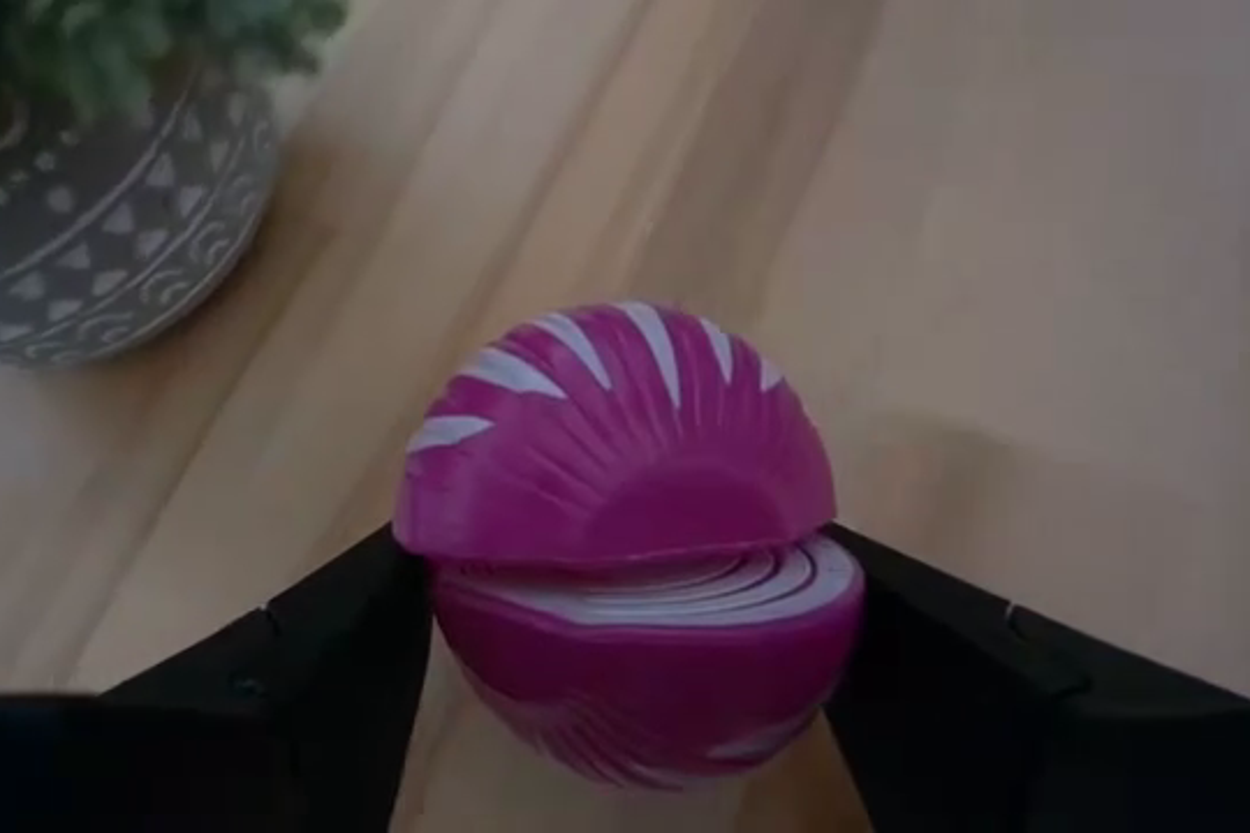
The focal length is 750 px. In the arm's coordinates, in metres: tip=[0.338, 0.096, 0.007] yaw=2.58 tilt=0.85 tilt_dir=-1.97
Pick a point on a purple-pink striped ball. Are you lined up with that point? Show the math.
Purple-pink striped ball: at (616, 521)
Going straight down, the gripper lands at: (609, 553)
Offset right in the picture ~ 0.004 m
Offset up in the picture ~ -0.006 m, ignoring height (the point only appears above the landing spot because of the viewpoint)
Picture right, in the arm's axes = (cos(yaw), sin(yaw)) = (cos(2.58), sin(2.58)) = (-0.846, 0.533)
Picture up, in the arm's axes = (-sin(yaw), cos(yaw)) = (-0.533, -0.846)
Move = offset right * picture right + offset up * picture up = 0.004 * (-0.846, 0.533) + (-0.006) * (-0.533, -0.846) = (0.000, 0.007) m
New position = tip + move = (0.338, 0.096) + (0.000, 0.007) = (0.338, 0.103) m
Length of the move = sqrt(0.000**2 + 0.007**2) = 0.007 m
Lined up (within 0.02 m)? 0.007 < 0.02, so yes
